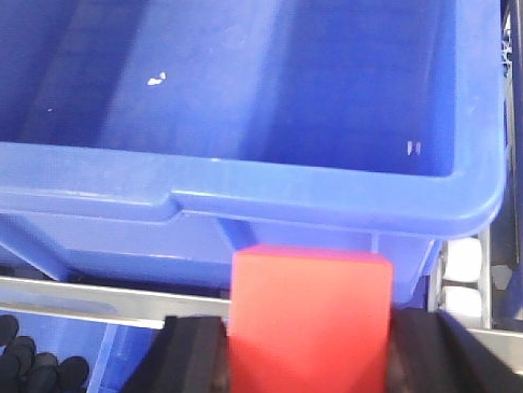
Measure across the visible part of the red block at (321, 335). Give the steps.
True size ≈ 3.3 cm
Edge pixels: (227, 329), (389, 341)
Size in pixels = √((389 - 227)² + (341 - 329)²) = 162 px
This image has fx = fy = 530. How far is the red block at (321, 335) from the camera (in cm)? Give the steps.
Depth = focal length · true size / size in pixels = 530 · 3.3 / 162 = 10.8 cm
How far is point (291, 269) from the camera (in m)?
0.107
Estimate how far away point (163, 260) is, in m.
0.304
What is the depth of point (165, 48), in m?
0.457
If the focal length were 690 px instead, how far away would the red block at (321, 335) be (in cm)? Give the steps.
Depth = focal length · true size / size in pixels = 690 · 3.3 / 162 = 14.1 cm
